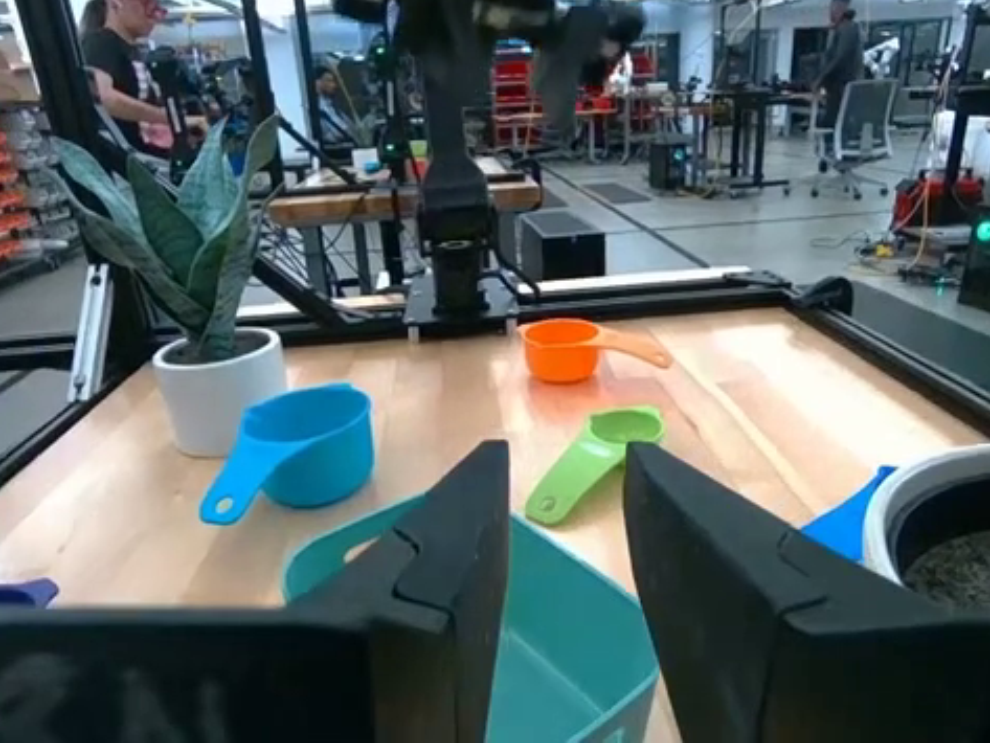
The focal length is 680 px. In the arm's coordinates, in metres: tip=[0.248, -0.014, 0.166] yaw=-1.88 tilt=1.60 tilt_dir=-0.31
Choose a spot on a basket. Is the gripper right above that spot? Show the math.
Basket: pixel (576, 662)
Going straight down, the gripper lands: below the image
Offset right in the image ≈ 0.005 m
Offset up in the image ≈ 0.135 m
Image right, in the arm's axes = (cos(yaw), sin(yaw)) = (cos(-1.88), sin(-1.88)) = (-0.304, -0.953)
Image up, in the arm's axes = (-sin(yaw), cos(yaw)) = (0.953, -0.304)
Move = offset right × image right + offset up × image up = 0.005 × (-0.304, -0.953) + 0.135 × (0.953, -0.304) = (0.127, -0.046) m
Target = tip + move = (0.248, -0.014) + (0.127, -0.046) = (0.375, -0.060) m
Length of the move = √(0.127² + (-0.046)²) = 0.135 m
Lined up (within 0.02 m)? 0.135 ≥ 0.02, so no
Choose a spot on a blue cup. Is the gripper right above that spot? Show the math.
Blue cup: pixel (302, 459)
Going straight down, the gripper lands: below the image
Offset right in the image ≈ -0.152 m
Offset up in the image ≈ 0.284 m
Image right, in the arm's axes = (cos(yaw), sin(yaw)) = (cos(-1.88), sin(-1.88)) = (-0.304, -0.953)
Image up, in the arm's axes = (-sin(yaw), cos(yaw)) = (0.953, -0.304)
Move = offset right × image right + offset up × image up = -0.152 × (-0.304, -0.953) + 0.284 × (0.953, -0.304) = (0.317, 0.059) m
Target = tip + move = (0.248, -0.014) + (0.317, 0.059) = (0.565, 0.045) m
Length of the move = √(0.317² + 0.059²) = 0.322 m
Lined up (within 0.02 m)? 0.322 ≥ 0.02, so no
